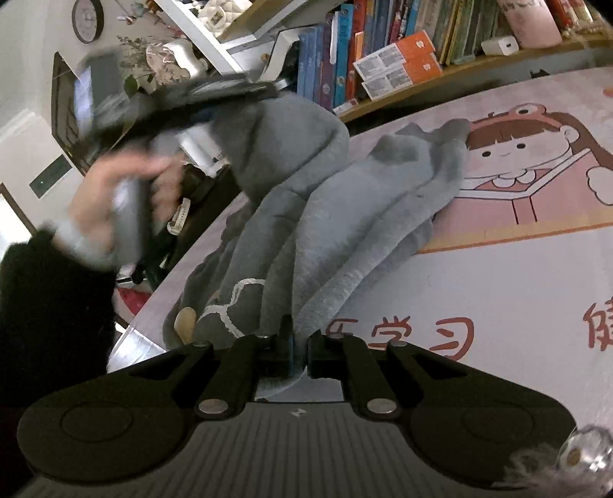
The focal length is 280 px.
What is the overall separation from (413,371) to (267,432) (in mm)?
41

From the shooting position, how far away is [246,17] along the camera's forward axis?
0.407 meters

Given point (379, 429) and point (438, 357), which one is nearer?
point (379, 429)

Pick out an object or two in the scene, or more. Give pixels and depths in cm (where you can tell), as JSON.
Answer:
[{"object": "grey garment", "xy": [337, 215]}, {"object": "desk", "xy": [498, 291], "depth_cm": 12.3}]

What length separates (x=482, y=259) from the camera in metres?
0.145

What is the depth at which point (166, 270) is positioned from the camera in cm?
62.8

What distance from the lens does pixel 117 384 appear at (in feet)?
0.184

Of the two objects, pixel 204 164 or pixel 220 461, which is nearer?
pixel 220 461

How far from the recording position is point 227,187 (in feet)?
2.384

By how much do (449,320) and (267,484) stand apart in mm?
131

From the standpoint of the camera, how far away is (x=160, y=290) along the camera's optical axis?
0.527 metres

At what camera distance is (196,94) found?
18.4 centimetres

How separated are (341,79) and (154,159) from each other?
460mm

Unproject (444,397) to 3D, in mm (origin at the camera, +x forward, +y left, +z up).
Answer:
(54, -34, -33)

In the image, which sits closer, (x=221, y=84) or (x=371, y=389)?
(x=371, y=389)

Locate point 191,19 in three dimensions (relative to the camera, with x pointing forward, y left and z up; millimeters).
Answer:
(420, 220, 497)

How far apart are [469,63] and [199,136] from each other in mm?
847

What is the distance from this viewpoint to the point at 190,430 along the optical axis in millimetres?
47
